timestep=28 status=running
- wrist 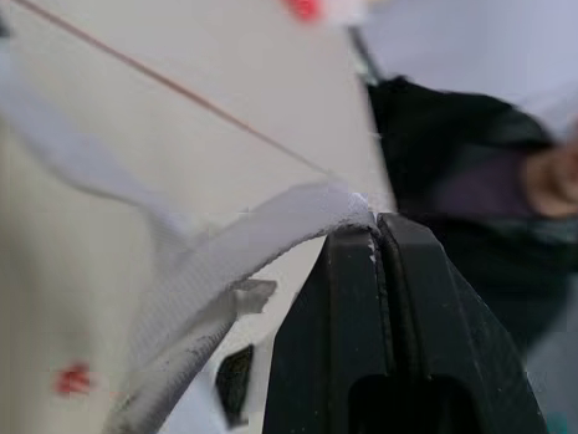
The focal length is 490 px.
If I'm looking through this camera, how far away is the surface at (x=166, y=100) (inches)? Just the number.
9.4
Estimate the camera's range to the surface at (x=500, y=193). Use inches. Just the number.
33.8
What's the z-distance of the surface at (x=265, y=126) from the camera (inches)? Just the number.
13.4
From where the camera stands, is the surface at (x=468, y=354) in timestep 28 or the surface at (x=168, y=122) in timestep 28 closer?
surface at (x=468, y=354) in timestep 28
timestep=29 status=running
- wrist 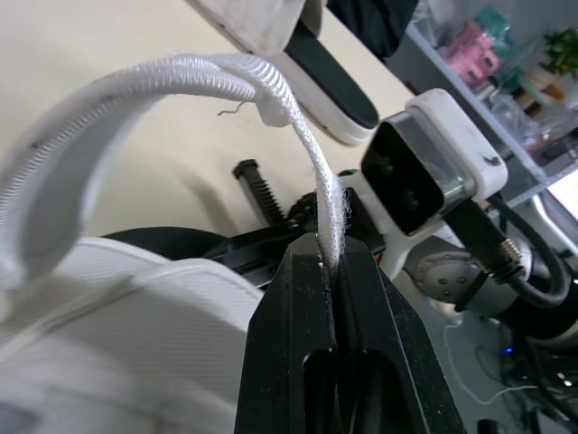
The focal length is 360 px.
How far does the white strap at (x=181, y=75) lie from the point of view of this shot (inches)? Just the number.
2.5
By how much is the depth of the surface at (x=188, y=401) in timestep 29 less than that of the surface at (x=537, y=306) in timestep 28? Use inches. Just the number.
29.5
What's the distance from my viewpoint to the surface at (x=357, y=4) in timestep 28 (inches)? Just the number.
22.1
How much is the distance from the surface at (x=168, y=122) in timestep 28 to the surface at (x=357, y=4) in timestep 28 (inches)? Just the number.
16.1
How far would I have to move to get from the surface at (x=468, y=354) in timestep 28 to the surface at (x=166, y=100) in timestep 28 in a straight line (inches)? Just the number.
8.2
